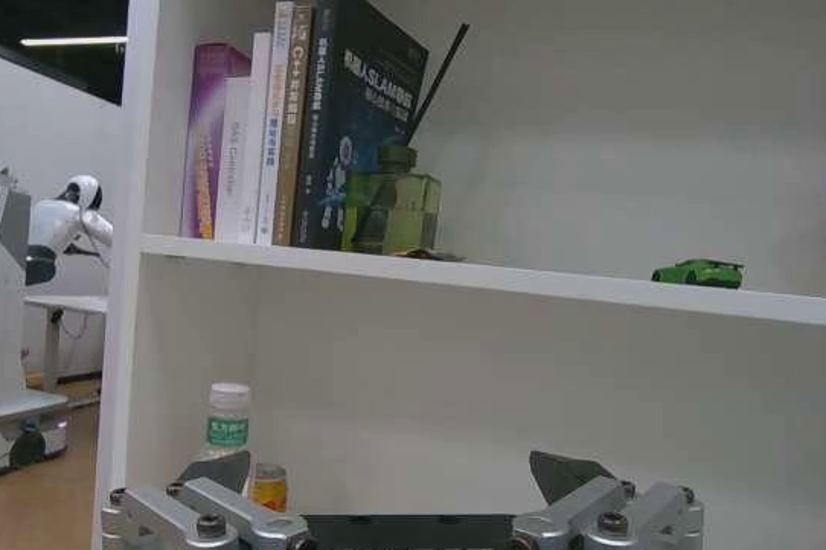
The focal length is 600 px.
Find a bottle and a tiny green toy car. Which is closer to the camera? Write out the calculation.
Bottle: pixel (390, 203), depth: about 61.8 cm
Tiny green toy car: pixel (704, 271), depth: about 46.9 cm
Comparison: 46.9 < 61.8
Answer: tiny green toy car
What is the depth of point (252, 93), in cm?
59.8
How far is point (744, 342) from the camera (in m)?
0.623
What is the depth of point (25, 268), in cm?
271.0
